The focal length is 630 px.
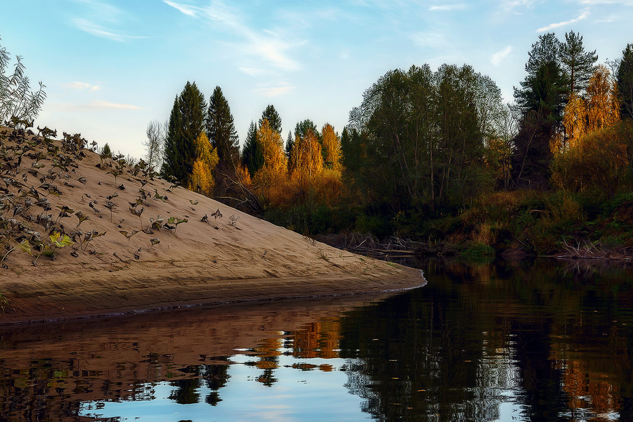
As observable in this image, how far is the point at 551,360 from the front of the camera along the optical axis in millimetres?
7971

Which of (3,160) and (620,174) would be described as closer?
(3,160)

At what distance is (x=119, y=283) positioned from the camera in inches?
530

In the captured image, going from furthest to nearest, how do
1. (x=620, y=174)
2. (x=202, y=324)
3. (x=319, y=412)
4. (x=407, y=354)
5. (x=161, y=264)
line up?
(x=620, y=174) > (x=161, y=264) > (x=202, y=324) > (x=407, y=354) > (x=319, y=412)

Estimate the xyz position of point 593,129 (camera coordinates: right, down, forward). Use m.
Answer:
(23.99, -7.01, 54.45)

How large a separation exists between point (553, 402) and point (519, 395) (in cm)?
36

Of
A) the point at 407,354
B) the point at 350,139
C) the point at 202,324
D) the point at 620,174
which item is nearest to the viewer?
the point at 407,354

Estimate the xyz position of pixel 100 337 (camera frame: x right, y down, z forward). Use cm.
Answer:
(-335, 197, 988)

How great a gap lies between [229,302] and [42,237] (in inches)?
172

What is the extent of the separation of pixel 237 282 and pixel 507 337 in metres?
7.69

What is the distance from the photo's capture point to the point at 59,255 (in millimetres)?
13358

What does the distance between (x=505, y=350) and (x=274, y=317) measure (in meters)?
5.31

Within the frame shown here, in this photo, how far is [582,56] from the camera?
6794cm

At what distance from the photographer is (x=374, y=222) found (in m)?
52.0

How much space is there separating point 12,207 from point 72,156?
5206mm

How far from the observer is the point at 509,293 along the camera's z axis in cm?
1739

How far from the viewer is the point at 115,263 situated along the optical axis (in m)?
14.0

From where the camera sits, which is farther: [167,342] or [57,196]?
[57,196]

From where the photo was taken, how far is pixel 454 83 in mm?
51583

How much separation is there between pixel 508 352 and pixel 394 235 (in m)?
41.2

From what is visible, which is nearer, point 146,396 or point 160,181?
point 146,396

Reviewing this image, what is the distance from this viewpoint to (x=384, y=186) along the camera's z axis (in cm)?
5364

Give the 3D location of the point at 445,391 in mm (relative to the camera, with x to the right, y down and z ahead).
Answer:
(1294, 1812, 6340)
